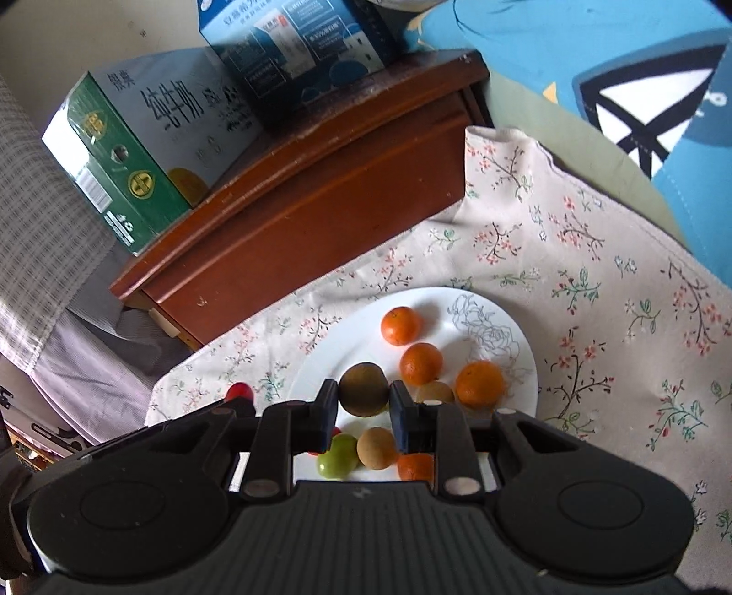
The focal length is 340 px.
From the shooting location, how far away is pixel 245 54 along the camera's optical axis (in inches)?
16.19

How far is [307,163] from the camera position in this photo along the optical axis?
29.1 centimetres

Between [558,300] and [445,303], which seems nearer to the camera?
[558,300]

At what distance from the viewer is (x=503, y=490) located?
53 millimetres

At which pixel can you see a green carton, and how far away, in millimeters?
(133, 151), 253 millimeters

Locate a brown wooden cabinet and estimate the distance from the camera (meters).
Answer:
(320,192), 0.328 meters

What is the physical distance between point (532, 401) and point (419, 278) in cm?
17.7

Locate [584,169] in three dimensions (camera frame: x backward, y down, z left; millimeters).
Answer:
(-184, -96, -154)

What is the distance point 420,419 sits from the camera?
10.0 centimetres

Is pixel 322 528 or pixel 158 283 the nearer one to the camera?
pixel 322 528

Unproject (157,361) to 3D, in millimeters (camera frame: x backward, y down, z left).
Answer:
(-587, 105, 405)

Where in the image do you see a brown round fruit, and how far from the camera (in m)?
[363, 389], 0.140 m

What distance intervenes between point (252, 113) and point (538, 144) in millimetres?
466

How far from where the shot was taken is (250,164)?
0.299 metres

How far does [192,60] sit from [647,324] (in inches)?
23.92

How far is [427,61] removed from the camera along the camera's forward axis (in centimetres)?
28.1

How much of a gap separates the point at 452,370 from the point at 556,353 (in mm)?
80

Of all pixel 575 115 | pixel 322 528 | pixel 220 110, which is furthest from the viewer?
pixel 220 110

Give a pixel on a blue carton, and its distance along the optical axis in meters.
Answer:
(298, 51), 0.395 meters

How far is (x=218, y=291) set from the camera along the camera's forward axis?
0.391 meters

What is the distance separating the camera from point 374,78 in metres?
0.348

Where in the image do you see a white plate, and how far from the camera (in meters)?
[485,321], 0.250 meters
